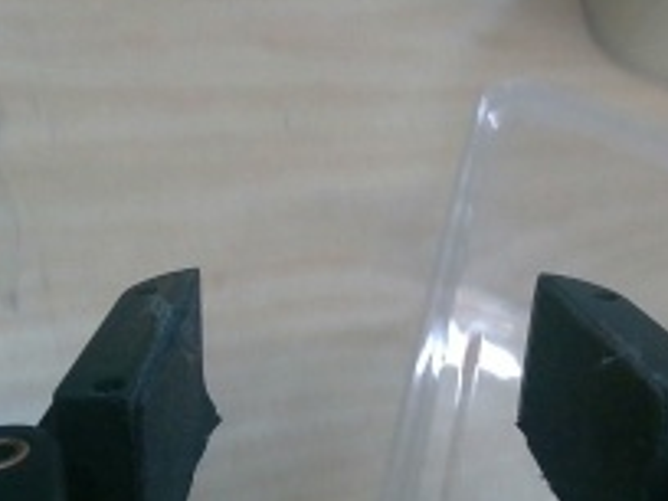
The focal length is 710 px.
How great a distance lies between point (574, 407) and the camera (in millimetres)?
92

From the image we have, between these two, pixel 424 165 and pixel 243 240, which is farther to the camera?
pixel 424 165

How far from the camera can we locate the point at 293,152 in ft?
0.773

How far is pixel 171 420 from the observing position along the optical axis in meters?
0.084

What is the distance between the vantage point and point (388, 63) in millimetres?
277

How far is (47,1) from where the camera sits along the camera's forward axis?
9.82 inches

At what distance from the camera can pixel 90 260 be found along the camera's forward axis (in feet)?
0.628

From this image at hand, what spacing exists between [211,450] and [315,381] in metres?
0.034

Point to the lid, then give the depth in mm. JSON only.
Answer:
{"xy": [502, 453], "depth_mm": 189}

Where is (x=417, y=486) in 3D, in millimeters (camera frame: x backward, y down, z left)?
(-177, 60, -21)

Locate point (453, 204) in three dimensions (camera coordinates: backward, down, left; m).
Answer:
(-0.240, -0.015, -0.039)

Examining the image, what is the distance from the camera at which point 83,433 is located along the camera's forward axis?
2.79 inches

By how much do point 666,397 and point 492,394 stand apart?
12.7cm

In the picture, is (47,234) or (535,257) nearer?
(47,234)

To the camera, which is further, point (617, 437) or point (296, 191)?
point (296, 191)

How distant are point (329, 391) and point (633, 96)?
19.8 cm

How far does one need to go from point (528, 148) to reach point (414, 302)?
3.51 inches

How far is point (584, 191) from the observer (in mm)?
259
